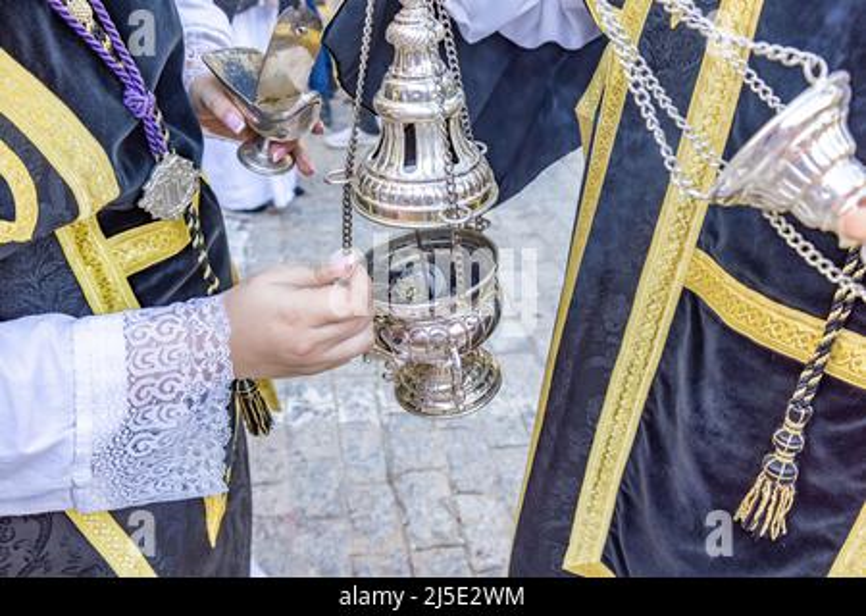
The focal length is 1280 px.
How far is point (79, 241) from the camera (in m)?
0.861
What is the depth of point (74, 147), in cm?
81.4
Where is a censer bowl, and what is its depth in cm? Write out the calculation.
Location: (437, 318)
Opposite edges: (430, 230), (447, 416)
Apparent span = √((447 - 430)² + (416 - 230)²) = 187 px
Real span ≈ 13.0 cm
Distance from the camera = focal length · real span / apparent span = 1280 · 13.0 / 187 = 89.0 cm
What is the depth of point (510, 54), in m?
1.042
